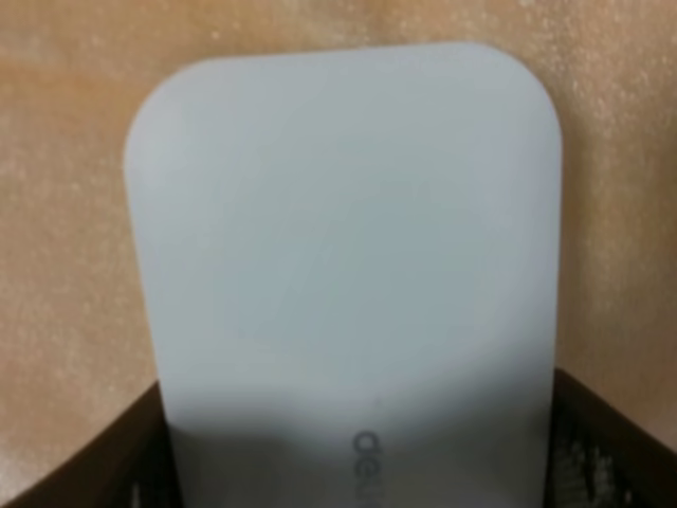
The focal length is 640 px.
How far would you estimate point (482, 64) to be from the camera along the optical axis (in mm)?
88

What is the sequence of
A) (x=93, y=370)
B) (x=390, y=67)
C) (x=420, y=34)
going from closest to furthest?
(x=390, y=67)
(x=420, y=34)
(x=93, y=370)

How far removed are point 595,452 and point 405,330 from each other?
3.4 cm

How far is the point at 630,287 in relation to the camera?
0.13 meters

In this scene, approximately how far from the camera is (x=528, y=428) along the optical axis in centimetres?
10.3

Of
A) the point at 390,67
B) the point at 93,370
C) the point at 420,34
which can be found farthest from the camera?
the point at 93,370

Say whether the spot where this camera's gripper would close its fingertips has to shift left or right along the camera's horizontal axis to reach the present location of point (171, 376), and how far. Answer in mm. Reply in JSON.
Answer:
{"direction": "left", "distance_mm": 28}

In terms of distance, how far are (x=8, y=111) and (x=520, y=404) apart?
96 millimetres

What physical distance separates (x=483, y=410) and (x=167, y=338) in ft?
0.16

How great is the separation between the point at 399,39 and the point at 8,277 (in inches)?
3.23

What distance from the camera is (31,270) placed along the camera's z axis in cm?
11.9

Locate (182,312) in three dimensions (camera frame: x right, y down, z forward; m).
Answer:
(-0.023, 0.008, 0.095)

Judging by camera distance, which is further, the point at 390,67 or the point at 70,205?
the point at 70,205

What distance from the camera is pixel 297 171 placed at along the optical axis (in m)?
0.09

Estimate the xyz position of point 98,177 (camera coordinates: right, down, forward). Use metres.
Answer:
(-0.042, -0.014, 0.114)

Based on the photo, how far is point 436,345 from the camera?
0.10 metres

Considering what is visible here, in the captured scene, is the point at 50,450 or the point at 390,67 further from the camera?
the point at 50,450

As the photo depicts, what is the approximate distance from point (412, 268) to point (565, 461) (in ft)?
0.14

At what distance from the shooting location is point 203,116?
0.287 ft

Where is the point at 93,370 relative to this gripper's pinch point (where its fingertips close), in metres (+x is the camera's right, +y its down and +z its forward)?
(-0.051, -0.007, 0.008)

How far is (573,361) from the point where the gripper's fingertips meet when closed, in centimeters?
4.8

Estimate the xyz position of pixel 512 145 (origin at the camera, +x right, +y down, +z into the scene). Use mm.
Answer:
(24, -15, 90)

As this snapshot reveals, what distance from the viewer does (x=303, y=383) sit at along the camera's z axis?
9.8 centimetres

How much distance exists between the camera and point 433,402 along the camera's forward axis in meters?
0.10

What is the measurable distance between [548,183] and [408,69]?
2.6 cm
